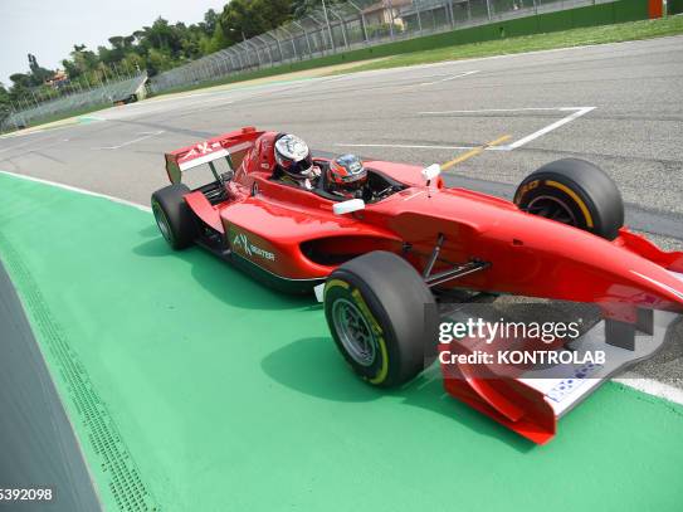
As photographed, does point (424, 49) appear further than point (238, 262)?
Yes

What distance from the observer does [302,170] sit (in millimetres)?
5629

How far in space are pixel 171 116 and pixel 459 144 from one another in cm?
2161

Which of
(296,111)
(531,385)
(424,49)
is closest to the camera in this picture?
(531,385)

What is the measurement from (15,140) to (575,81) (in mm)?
40753

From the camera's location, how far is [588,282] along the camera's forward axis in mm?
3077

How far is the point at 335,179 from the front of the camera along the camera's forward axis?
4597 millimetres

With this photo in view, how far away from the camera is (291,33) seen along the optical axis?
45.3 m

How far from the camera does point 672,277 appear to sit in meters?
2.90

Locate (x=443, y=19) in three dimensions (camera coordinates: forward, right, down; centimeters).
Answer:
(3041, 578, -1340)

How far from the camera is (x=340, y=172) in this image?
453 centimetres

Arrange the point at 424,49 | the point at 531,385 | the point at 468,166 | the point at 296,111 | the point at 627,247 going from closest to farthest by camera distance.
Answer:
the point at 531,385, the point at 627,247, the point at 468,166, the point at 296,111, the point at 424,49

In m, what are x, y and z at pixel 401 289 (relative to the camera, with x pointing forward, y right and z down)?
(3.15, 0.35, 0.20)

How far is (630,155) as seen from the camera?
6828 millimetres

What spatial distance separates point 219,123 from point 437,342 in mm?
18186

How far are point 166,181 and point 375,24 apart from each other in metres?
28.5

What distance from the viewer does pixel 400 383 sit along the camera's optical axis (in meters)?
3.26

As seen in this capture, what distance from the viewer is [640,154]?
22.3 ft

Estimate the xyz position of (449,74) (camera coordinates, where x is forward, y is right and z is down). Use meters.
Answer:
(18.17, 3.67, -6.13)

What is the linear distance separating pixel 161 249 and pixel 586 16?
73.2 feet

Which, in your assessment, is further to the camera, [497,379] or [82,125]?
[82,125]

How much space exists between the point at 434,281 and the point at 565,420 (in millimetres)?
1142

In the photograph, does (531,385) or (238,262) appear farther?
(238,262)
